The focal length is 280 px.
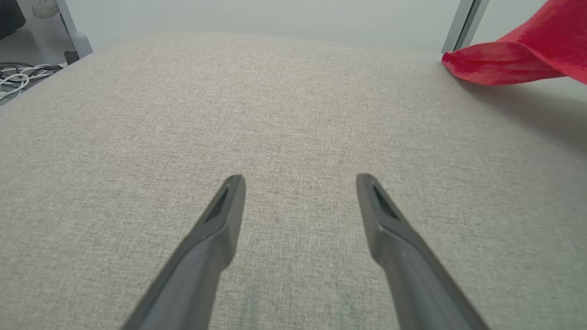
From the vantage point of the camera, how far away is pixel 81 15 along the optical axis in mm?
723

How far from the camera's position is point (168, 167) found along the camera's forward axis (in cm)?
20.1

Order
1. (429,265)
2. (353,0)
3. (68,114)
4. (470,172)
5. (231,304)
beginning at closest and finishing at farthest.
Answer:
(429,265), (231,304), (470,172), (68,114), (353,0)

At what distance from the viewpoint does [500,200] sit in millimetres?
184

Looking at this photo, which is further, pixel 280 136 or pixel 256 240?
pixel 280 136

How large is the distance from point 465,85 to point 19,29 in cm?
195.5

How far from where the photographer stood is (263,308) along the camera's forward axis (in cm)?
14.2

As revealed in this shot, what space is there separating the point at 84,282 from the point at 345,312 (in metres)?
0.14

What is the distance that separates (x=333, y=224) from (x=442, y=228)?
69 mm

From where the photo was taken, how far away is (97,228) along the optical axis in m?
0.17

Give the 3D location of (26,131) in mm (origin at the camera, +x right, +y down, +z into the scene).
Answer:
(-222, -28, 234)

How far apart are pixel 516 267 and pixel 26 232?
0.953ft

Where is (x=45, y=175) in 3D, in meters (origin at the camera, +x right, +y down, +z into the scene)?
(-0.173, 0.008, 0.197)

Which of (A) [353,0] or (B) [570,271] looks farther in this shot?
(A) [353,0]

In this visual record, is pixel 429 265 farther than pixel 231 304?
No

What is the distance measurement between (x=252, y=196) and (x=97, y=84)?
231 millimetres

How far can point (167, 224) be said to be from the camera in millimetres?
171

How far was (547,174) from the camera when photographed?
0.20m

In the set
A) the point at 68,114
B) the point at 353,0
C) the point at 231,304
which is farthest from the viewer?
the point at 353,0

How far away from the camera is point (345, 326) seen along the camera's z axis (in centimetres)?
13.7

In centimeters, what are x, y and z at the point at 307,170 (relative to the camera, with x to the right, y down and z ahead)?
(1.0, 0.4, 20.0)

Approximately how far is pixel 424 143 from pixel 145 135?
224mm

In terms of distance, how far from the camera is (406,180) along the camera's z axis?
194 millimetres
